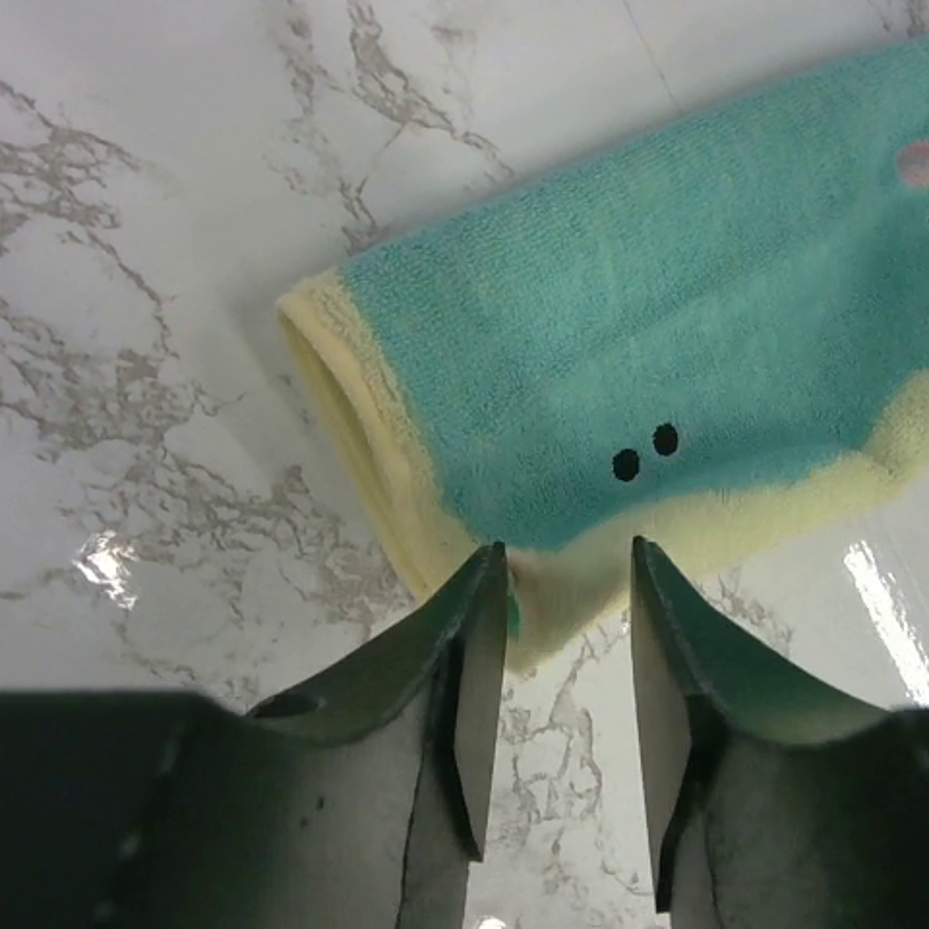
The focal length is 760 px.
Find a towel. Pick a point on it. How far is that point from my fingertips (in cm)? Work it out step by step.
Where the fingertips would meet: pixel (565, 562), depth ≈ 14.9 cm
Towel: pixel (703, 343), depth ≈ 20.6 cm
Forward = object depth - fingertip depth = 20.6 - 14.9 = 5.7 cm
Right of the fingertips ≈ 3.7 cm
Down from the fingertips ≈ -5.2 cm
Total distance = √(forward² + right² + down²) = √(5.7² + 3.7² + (-5.2)²) = 8.6 cm
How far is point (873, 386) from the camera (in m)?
0.220
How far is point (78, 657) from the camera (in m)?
0.166
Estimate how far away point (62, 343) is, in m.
0.159
